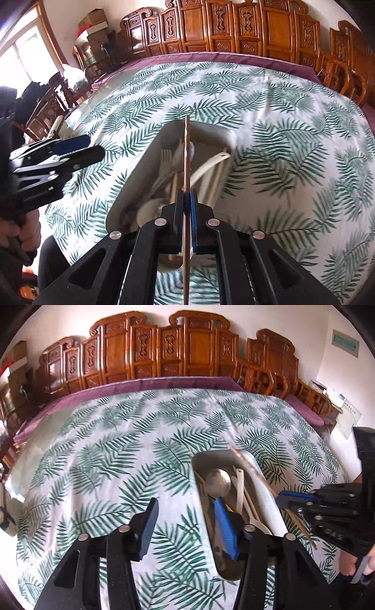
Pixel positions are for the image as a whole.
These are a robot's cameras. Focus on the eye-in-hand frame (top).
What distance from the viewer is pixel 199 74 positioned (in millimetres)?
447

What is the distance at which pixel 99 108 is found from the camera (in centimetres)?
48.6

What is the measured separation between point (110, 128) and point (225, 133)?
331 mm

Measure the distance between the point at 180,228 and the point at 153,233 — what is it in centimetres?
1.6

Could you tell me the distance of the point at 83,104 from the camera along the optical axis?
588 mm

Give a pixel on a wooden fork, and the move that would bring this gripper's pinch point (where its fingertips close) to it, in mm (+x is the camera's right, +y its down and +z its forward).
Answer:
(166, 154), offset (-38, -44, 122)

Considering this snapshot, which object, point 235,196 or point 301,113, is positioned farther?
point 301,113

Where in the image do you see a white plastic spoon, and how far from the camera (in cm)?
[210, 164], 21.0 cm

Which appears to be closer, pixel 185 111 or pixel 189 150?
pixel 189 150

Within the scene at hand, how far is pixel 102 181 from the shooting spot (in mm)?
270

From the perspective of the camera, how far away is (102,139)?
353mm

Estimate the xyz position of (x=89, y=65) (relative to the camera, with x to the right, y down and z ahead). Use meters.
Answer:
(-1.108, -1.060, 1.111)

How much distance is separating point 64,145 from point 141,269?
17.4cm

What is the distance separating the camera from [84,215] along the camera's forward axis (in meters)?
0.228

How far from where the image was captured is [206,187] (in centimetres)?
21.3

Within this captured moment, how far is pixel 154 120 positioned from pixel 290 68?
961 millimetres

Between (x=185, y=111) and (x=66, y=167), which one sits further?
(x=185, y=111)

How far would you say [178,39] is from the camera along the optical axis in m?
1.002

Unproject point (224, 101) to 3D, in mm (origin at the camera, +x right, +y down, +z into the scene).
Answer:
(95, -142, 333)
